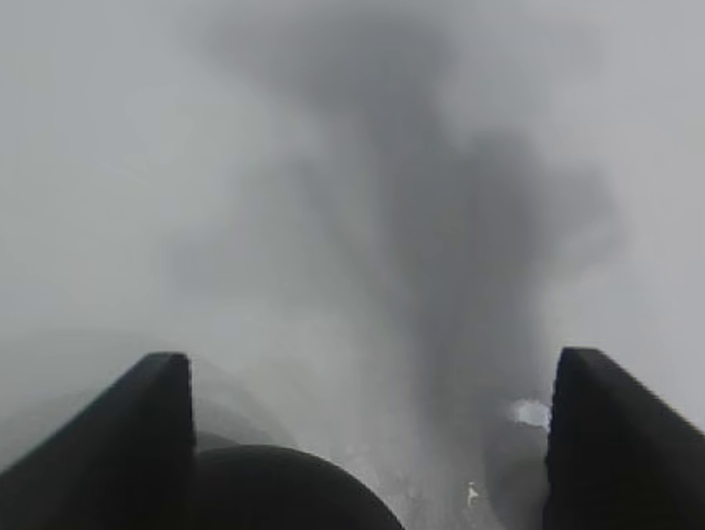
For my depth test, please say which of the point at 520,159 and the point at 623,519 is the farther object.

point at 520,159

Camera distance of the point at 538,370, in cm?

39.2

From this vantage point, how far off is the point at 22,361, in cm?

32.1

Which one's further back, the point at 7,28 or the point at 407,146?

point at 407,146

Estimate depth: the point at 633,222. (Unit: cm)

42.0

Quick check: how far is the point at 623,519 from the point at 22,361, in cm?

27.6

